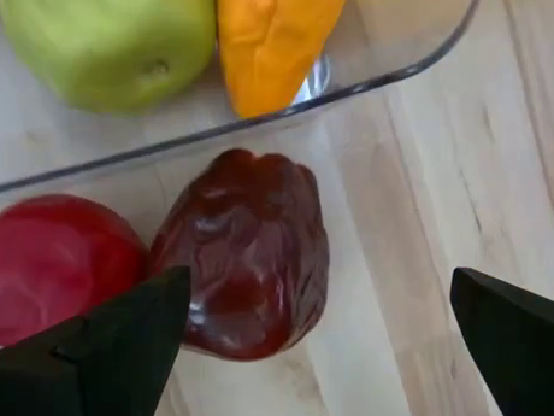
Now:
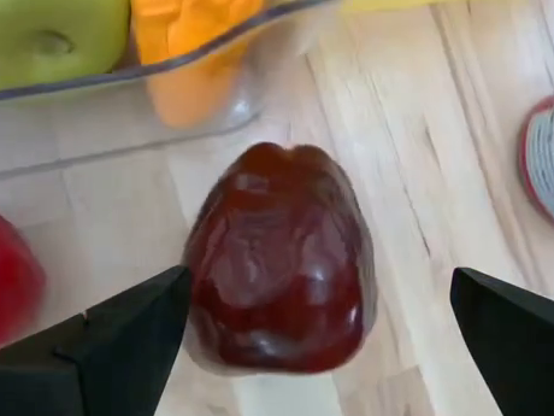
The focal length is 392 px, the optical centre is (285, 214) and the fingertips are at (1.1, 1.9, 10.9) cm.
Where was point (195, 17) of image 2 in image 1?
[278, 41]
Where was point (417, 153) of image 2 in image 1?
[474, 134]
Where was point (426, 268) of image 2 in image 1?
[478, 243]
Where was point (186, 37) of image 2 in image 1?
[269, 58]
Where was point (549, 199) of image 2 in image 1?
out of view
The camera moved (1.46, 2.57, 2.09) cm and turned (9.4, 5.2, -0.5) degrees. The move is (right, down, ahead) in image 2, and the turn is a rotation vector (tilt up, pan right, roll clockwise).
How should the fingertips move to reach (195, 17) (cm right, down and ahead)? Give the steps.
Same point in image 1: (278, 41)
Lens distortion: small
Corrected for the turn = (278, 41) rotated by (-9.4, -5.2, 0.5) degrees = (245, 112)
Parallax in y = 112 - 17 = 95 px
Pixels from centre = 112 - 214 = -102 px
Depth = (focal length * move down - pixels from centre * move ahead) / parallax = (392 * 2.57 - (-102) * 2.09) / 95 = (1007.44 - (-213.18)) / 95 = 1220.62 / 95 = 12.8 cm
Right of the camera = (x - centre x) * depth / focal length = (195 - 285) * 12.8 / 392 = -2.9 cm
Down from the camera = (y - centre y) * depth / focal length = (17 - 214) * 12.8 / 392 = -6.4 cm
Offset = (right, down, depth) - fingertips = (-2.9, -6.4, 12.8) - (1.1, 1.9, 10.9) = (-4.0, -8.3, 1.9) cm
Between the fingers? no
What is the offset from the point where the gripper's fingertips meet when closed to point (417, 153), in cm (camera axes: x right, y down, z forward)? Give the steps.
Same point in image 1: (474, 134)
Lens distortion: small
Corrected for the turn = (474, 134) rotated by (-9.4, -5.2, 0.5) degrees = (429, 203)
Parallax in y = 203 - 153 = 50 px
Pixels from centre = 203 - 214 = -11 px
Depth = (focal length * move down - pixels from centre * move ahead) / parallax = (392 * 2.57 - (-11) * 2.09) / 50 = (1007.44 - (-22.99)) / 50 = 1030.43 / 50 = 20.6 cm
Right of the camera = (x - centre x) * depth / focal length = (417 - 285) * 20.6 / 392 = 6.9 cm
Down from the camera = (y - centre y) * depth / focal length = (153 - 214) * 20.6 / 392 = -3.2 cm
Offset = (right, down, depth) - fingertips = (6.9, -3.2, 20.6) - (1.1, 1.9, 10.9) = (5.8, -5.1, 9.7) cm
Between the fingers? no
